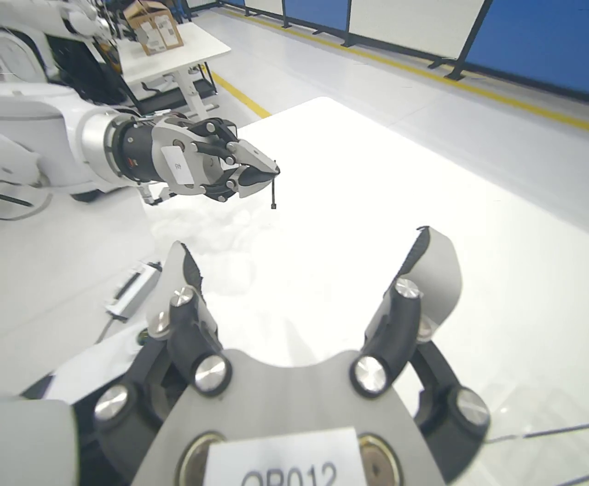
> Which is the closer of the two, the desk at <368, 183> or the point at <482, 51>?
The desk at <368, 183>
